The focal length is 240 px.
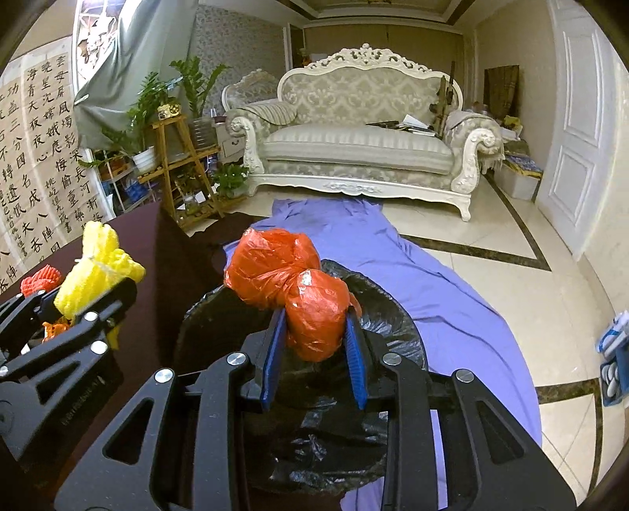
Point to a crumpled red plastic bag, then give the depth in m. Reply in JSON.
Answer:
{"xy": [283, 271], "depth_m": 0.117}

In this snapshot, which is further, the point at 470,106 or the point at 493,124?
the point at 470,106

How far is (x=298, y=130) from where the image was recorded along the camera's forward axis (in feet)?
4.875

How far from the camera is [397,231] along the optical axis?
4.347 ft

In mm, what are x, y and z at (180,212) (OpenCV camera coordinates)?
(-904, -282, 1429)

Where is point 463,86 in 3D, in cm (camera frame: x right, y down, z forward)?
(280.3, -317.1, 312.3)

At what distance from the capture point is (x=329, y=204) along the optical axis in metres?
1.571

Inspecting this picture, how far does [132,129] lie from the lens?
0.962m

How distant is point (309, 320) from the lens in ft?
0.340

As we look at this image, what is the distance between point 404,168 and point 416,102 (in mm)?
748

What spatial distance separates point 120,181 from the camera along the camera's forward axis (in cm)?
116.1

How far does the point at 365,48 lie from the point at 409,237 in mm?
1717

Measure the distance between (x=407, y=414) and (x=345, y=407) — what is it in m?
0.246

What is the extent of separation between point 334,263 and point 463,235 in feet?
4.223

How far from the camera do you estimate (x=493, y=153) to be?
3.534 ft

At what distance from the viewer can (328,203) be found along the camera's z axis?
1582 mm

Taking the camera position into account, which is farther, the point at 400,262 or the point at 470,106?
the point at 470,106

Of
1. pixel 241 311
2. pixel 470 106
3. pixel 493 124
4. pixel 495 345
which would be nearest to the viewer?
pixel 241 311

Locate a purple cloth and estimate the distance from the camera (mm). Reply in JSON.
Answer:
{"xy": [433, 283], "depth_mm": 980}
